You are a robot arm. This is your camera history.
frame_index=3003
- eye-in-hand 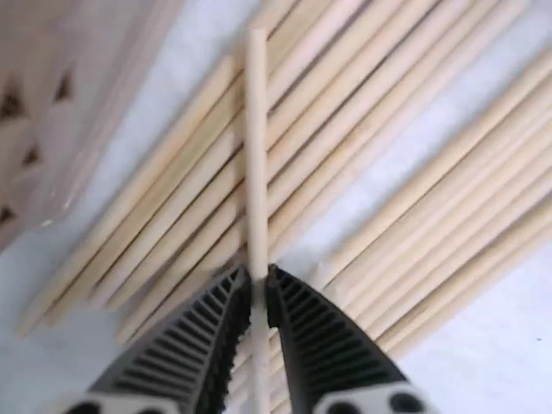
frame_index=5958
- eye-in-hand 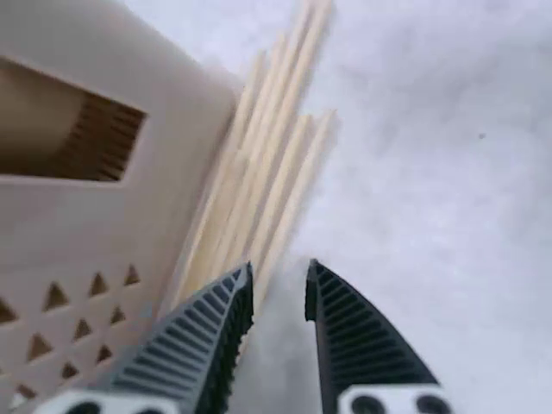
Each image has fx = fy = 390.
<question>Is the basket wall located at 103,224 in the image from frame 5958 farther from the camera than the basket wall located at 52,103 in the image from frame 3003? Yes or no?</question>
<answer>Yes</answer>
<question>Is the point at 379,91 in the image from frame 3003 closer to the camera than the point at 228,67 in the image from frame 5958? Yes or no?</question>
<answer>Yes</answer>
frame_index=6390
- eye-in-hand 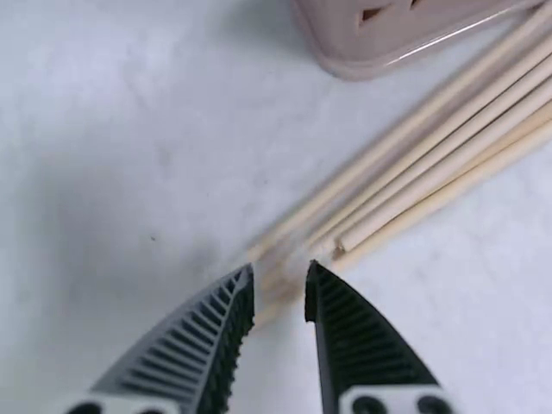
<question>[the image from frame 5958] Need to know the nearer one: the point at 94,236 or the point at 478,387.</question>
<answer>The point at 94,236</answer>
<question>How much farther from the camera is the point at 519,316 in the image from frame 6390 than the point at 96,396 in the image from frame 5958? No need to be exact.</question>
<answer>6 centimetres</answer>
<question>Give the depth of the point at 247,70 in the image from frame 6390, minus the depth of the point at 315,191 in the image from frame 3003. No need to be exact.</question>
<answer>5 centimetres</answer>
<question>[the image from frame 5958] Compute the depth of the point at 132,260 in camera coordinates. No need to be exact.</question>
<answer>14 centimetres</answer>
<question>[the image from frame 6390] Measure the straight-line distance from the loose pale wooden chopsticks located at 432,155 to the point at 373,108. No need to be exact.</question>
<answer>3 centimetres</answer>
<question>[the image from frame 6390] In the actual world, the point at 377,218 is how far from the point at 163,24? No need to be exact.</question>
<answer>13 centimetres</answer>
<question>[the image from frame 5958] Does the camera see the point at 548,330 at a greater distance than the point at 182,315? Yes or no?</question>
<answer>Yes</answer>
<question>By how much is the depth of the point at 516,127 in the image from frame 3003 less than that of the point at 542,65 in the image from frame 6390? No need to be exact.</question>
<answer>4 centimetres</answer>
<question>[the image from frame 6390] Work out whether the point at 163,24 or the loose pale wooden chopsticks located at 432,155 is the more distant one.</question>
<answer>The point at 163,24</answer>
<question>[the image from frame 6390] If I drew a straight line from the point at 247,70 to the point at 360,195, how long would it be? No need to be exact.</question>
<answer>7 centimetres</answer>
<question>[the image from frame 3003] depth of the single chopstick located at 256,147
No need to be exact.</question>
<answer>10 centimetres</answer>
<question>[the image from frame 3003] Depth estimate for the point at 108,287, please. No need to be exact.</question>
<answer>13 centimetres</answer>
